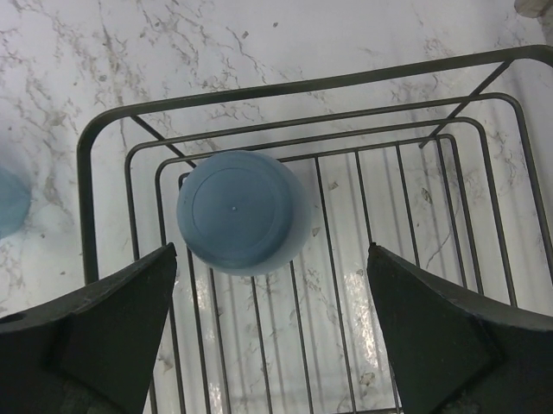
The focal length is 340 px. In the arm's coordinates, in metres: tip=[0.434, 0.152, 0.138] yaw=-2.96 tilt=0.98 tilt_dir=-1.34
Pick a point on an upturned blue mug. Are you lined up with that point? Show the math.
Upturned blue mug: pixel (238, 212)
Where the gripper would land, going straight down: (270, 254)
Gap right in the picture ≈ -0.014 m
Gap up in the picture ≈ 0.019 m
Picture right, in the arm's axes = (cos(yaw), sin(yaw)) = (cos(-2.96), sin(-2.96)) = (-0.984, -0.181)
Picture up, in the arm's axes = (-sin(yaw), cos(yaw)) = (0.181, -0.984)
Move = gap right × picture right + gap up × picture up = -0.014 × (-0.984, -0.181) + 0.019 × (0.181, -0.984) = (0.017, -0.016) m
New position = tip + move = (0.434, 0.152) + (0.017, -0.016) = (0.451, 0.136) m
Length of the move = √(0.017² + (-0.016)²) = 0.023 m
Lined up (within 0.02 m)? 0.023 ≥ 0.02, so no
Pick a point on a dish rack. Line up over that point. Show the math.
Dish rack: pixel (83, 206)
Where the gripper would land, going straight down: (270, 254)
Gap right in the picture ≈ -0.096 m
Gap up in the picture ≈ 0.025 m
Picture right, in the arm's axes = (cos(yaw), sin(yaw)) = (cos(-2.96), sin(-2.96)) = (-0.984, -0.181)
Picture up, in the arm's axes = (-sin(yaw), cos(yaw)) = (0.181, -0.984)
Move = gap right × picture right + gap up × picture up = -0.096 × (-0.984, -0.181) + 0.025 × (0.181, -0.984) = (0.099, -0.007) m
New position = tip + move = (0.434, 0.152) + (0.099, -0.007) = (0.533, 0.145) m
Length of the move = √(0.099² + (-0.007)²) = 0.099 m
Lined up before moving (within 0.02 m)? 0.099 ≥ 0.02, so no
